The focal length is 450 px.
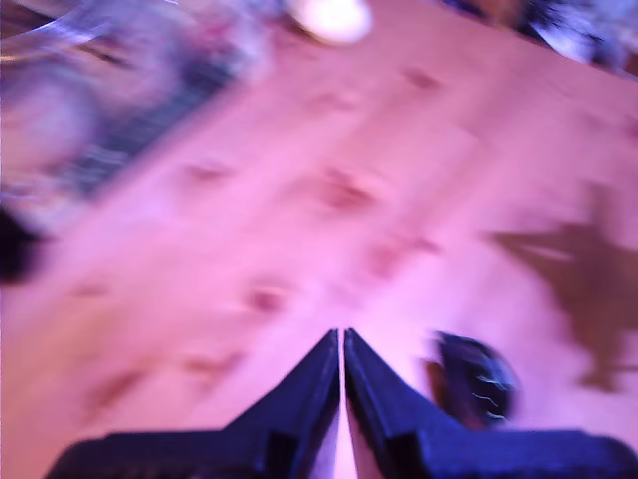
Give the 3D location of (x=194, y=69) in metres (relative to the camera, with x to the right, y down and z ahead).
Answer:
(-0.128, -0.171, 0.441)

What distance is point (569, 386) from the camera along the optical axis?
0.322m

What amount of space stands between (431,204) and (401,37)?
26.6cm

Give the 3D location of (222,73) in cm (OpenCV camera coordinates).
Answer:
(-10.8, -17.9, 47.4)

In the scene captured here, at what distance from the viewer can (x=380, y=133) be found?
468 millimetres

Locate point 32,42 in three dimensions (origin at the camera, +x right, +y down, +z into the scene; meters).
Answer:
(-0.220, -0.152, 0.338)

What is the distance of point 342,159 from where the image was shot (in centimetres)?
44.7

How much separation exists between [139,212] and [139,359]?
0.140 metres

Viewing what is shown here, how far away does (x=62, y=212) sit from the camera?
0.387 meters

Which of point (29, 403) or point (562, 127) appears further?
point (562, 127)

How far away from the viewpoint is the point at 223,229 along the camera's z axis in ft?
1.305

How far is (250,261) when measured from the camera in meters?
0.379

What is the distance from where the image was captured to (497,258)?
382mm

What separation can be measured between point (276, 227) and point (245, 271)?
0.169 feet

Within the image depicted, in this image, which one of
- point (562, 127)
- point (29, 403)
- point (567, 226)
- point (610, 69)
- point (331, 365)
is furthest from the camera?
point (610, 69)

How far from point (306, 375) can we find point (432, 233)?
31.5cm

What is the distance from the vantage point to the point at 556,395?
0.318m

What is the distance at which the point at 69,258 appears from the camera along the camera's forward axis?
1.245ft

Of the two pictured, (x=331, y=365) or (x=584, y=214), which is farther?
(x=584, y=214)

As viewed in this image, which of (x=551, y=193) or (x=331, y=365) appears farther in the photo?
(x=551, y=193)

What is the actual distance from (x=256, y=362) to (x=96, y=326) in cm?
12.7

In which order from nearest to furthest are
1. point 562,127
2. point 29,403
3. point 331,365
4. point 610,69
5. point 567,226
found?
point 331,365
point 29,403
point 567,226
point 562,127
point 610,69

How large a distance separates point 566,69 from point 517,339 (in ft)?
1.192
